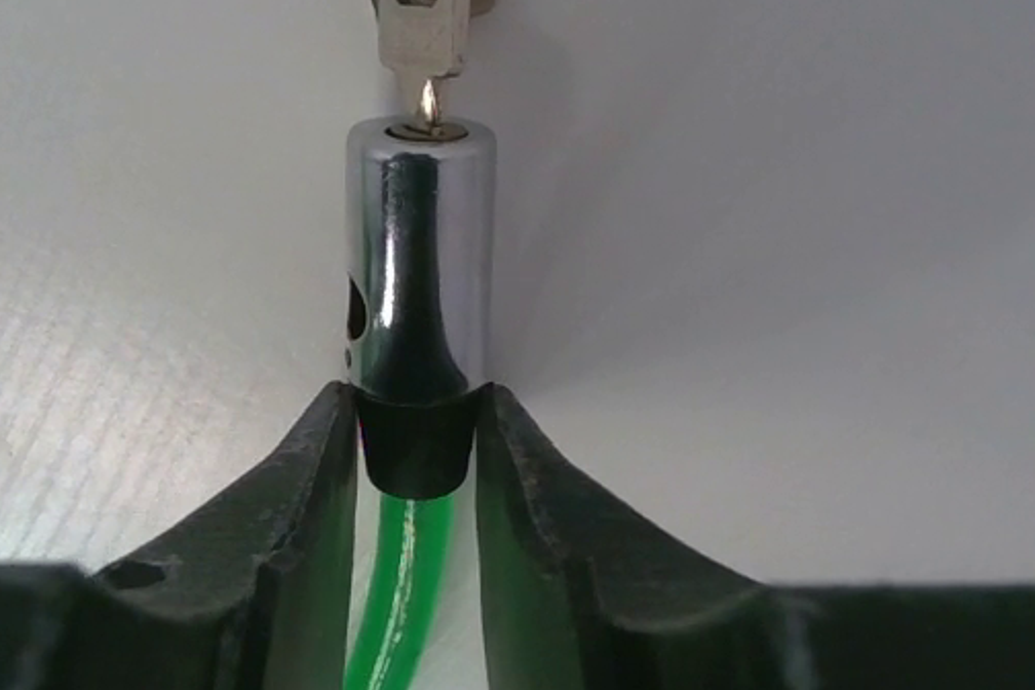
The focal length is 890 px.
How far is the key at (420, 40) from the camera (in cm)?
12.0
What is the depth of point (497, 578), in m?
0.113
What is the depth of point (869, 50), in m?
0.129
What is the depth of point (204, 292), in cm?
14.9
